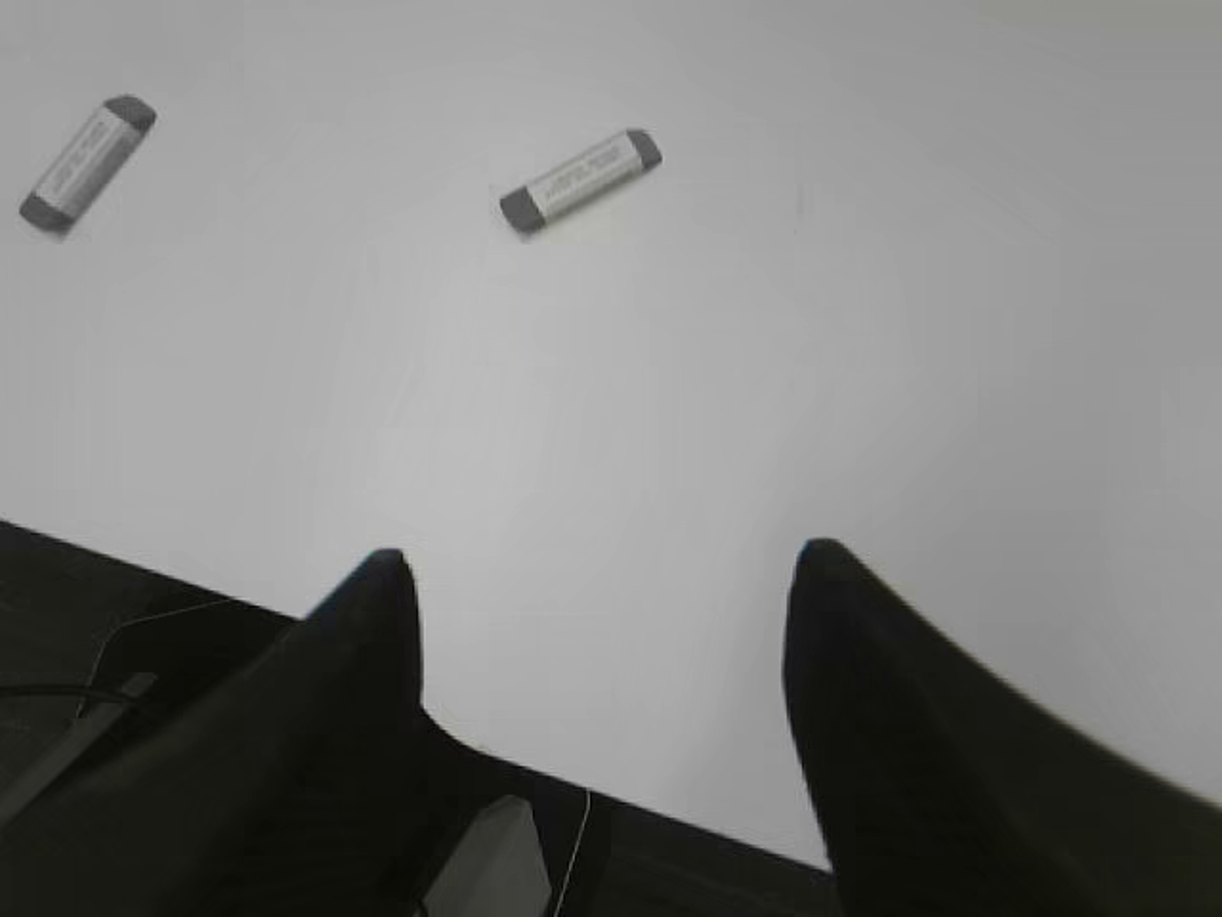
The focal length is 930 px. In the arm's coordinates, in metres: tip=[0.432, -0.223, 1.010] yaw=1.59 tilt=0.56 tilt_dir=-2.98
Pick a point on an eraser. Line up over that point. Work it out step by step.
Eraser: pixel (625, 153)
Spot straight below the gripper: (651, 570)
Gap right in the image ≈ -0.007 m
Gap up in the image ≈ 0.156 m
Image right, in the arm's axes = (cos(yaw), sin(yaw)) = (cos(1.59), sin(1.59)) = (-0.019, 1.000)
Image up, in the arm's axes = (-sin(yaw), cos(yaw)) = (-1.000, -0.019)
Move = gap right · image right + gap up · image up = -0.007 · (-0.019, 1.000) + 0.156 · (-1.000, -0.019) = (-0.156, -0.010) m
Target = tip + move = (0.432, -0.223) + (-0.156, -0.010) = (0.276, -0.233) m
Length of the move = √((-0.156)² + (-0.010)²) = 0.156 m
Already lined up (within 0.02 m)? 0.156 ≥ 0.02, so no
